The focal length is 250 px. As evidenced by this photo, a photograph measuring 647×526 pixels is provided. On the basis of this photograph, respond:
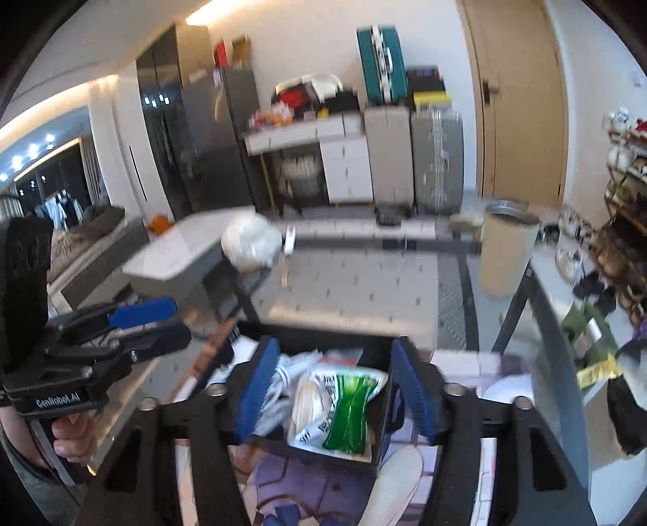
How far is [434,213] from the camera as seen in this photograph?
1.605 m

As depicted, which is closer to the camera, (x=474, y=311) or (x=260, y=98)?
(x=474, y=311)

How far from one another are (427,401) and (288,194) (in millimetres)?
2212

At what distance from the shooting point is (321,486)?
16.7 cm

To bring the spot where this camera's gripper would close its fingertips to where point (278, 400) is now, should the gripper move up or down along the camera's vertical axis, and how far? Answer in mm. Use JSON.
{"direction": "down", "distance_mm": 73}

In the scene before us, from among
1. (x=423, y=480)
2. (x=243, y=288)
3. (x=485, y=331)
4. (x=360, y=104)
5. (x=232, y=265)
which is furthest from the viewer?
(x=360, y=104)

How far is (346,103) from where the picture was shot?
1.395 metres

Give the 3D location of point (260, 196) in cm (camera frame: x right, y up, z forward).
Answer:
(-66.9, 74.2, 205.5)

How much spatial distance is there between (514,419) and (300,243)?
54.0 cm

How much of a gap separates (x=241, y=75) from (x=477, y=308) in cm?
242.3

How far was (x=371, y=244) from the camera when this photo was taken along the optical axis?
51.4 cm

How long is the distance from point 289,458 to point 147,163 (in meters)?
3.353

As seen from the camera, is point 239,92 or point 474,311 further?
point 239,92

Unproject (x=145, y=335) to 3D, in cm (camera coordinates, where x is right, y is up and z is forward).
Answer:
(-10.5, -3.1, 10.5)

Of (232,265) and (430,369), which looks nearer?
(430,369)

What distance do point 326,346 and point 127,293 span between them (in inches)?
70.27

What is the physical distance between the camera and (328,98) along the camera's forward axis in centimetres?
139.8

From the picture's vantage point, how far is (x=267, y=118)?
1554mm

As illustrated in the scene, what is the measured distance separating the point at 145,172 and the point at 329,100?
97.34 inches

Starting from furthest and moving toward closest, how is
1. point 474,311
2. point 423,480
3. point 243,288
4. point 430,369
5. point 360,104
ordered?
1. point 360,104
2. point 243,288
3. point 474,311
4. point 423,480
5. point 430,369

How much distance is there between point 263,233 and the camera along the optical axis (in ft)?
1.628

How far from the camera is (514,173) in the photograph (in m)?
1.588

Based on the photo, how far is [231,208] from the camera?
2.099 metres

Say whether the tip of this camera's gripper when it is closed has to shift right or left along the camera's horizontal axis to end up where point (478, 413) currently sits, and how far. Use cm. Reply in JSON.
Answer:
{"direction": "right", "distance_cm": 4.2}

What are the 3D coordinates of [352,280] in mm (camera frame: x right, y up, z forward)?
(28, 0, 425)

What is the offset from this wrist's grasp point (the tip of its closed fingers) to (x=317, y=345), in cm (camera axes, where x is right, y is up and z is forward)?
(-1.9, -2.8, 11.0)

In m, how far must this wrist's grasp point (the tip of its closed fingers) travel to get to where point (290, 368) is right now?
0.101
